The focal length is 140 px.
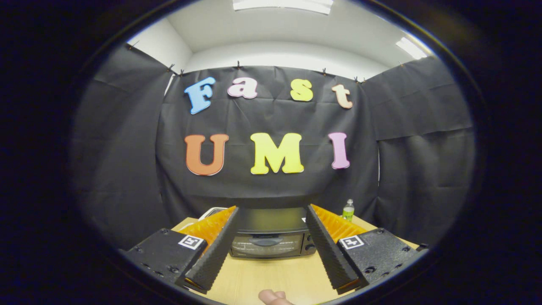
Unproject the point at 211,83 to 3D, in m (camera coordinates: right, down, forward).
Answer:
(-0.498, -0.683, 0.870)

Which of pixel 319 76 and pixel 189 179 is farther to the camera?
pixel 319 76

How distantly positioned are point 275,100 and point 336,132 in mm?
512

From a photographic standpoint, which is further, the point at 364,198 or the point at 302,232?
the point at 364,198

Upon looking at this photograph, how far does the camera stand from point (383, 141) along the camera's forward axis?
85.6 centimetres

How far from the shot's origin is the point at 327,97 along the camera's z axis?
97.3 cm

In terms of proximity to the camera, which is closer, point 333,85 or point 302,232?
point 302,232

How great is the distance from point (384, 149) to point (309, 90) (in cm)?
81.9

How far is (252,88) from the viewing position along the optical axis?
91.0 centimetres

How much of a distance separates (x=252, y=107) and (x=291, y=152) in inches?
17.18

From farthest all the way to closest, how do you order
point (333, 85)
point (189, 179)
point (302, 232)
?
point (333, 85)
point (189, 179)
point (302, 232)

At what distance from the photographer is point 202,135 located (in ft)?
2.607

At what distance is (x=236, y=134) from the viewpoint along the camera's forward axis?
830 mm

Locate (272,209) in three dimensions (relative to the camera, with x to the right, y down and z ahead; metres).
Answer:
(-0.011, 0.255, 0.564)

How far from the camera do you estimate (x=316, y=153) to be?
864 mm

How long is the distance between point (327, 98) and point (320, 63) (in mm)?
588

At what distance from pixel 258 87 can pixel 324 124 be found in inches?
23.24

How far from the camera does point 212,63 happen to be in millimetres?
923

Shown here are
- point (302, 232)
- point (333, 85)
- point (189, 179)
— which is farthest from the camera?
point (333, 85)

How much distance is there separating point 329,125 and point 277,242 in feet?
2.914

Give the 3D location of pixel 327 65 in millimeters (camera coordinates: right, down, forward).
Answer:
(561, -1131, 1068)

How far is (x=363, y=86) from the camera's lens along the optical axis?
1.007 meters

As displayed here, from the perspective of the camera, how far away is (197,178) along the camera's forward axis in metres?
0.736
